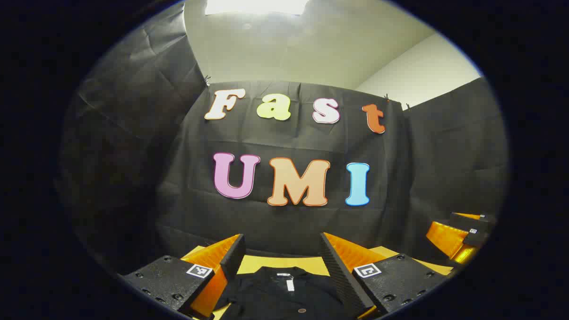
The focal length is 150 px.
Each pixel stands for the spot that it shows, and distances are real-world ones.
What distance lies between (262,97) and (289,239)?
3.420ft

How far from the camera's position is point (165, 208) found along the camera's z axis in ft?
2.235

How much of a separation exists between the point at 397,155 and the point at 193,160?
51.01 inches

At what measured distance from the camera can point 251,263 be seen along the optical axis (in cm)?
51.8

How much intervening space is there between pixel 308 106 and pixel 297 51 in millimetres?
1396

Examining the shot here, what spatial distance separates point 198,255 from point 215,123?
1.003 metres

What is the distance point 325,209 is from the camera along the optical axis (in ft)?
2.463

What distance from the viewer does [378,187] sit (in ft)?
2.460

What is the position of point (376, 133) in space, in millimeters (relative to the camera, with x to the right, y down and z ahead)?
(604, -201, 838)

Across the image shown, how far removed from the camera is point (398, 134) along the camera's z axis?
0.762 m

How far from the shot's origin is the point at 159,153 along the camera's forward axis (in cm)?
67.2

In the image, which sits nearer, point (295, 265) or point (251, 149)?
point (295, 265)

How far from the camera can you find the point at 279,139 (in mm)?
873

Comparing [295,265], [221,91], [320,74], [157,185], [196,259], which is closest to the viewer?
[196,259]

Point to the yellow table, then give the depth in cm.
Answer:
(264, 263), 52.6 cm

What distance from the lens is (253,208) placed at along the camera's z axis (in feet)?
2.503

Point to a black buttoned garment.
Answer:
[283, 301]

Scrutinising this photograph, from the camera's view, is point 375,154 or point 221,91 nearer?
point 375,154

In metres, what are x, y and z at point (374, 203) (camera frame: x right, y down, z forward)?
(0.528, 0.289, 0.732)
